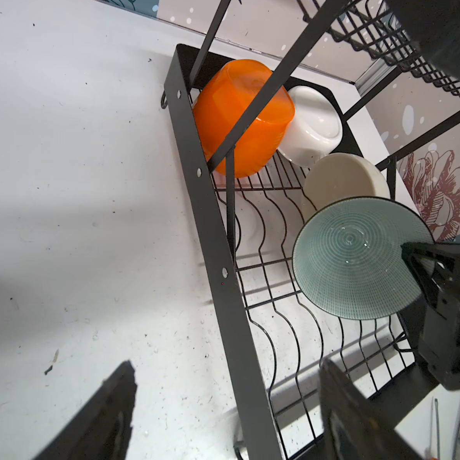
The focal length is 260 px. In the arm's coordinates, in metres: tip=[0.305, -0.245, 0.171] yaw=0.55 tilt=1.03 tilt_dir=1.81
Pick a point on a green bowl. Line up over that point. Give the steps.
Green bowl: pixel (353, 259)
Going straight down, the gripper lands at: (135, 373)
Error right in the picture ≈ 0.170 m
Error up in the picture ≈ 0.088 m
Picture right, in the arm's axes = (cos(yaw), sin(yaw)) = (cos(0.55), sin(0.55)) = (0.853, 0.523)
Picture up, in the arm's axes = (-sin(yaw), cos(yaw)) = (-0.523, 0.853)
Move = error right × picture right + error up × picture up = 0.170 × (0.853, 0.523) + 0.088 × (-0.523, 0.853) = (0.099, 0.164) m
New position = tip + move = (0.305, -0.245) + (0.099, 0.164) = (0.404, -0.081) m
Length of the move = √(0.099² + 0.164²) = 0.192 m
Lined up before the move (within 0.02 m)? 0.192 ≥ 0.02, so no
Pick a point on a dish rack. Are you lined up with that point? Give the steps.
Dish rack: pixel (217, 252)
Going straight down, the gripper lands at: (135, 373)
Error right in the picture ≈ 0.049 m
Error up in the picture ≈ 0.089 m
Picture right, in the arm's axes = (cos(yaw), sin(yaw)) = (cos(0.55), sin(0.55)) = (0.853, 0.523)
Picture up, in the arm's axes = (-sin(yaw), cos(yaw)) = (-0.523, 0.853)
Move = error right × picture right + error up × picture up = 0.049 × (0.853, 0.523) + 0.089 × (-0.523, 0.853) = (-0.005, 0.102) m
New position = tip + move = (0.305, -0.245) + (-0.005, 0.102) = (0.300, -0.143) m
Length of the move = √((-0.005)² + 0.102²) = 0.102 m
Lined up (within 0.02 m)? 0.102 ≥ 0.02, so no
